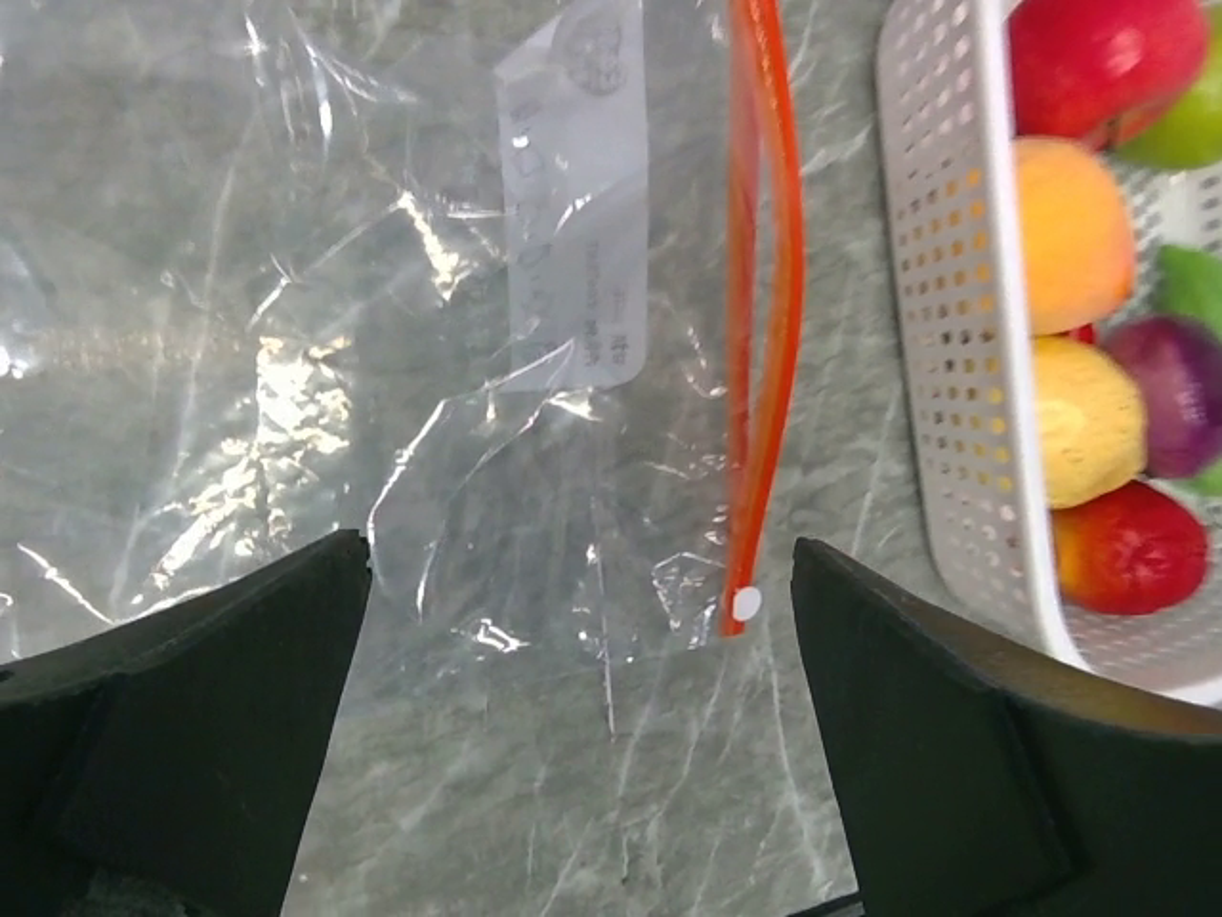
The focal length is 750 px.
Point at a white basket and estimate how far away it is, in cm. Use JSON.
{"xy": [944, 56], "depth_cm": 27.6}
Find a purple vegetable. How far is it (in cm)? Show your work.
Pixel: (1169, 354)
Edge pixels: (1152, 318), (1207, 467)
Size in the image = sqrt((1207 - 1152)^2 + (467 - 318)^2) = 159 px
Actual size ≈ 7.1 cm
Depth = focal length * actual size / size in the image = 750 * 7.1 / 159 = 33.5 cm
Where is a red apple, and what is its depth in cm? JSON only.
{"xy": [1100, 67], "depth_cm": 29.1}
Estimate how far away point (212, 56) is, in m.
0.25
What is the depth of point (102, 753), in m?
0.07
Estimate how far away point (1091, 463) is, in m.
0.30
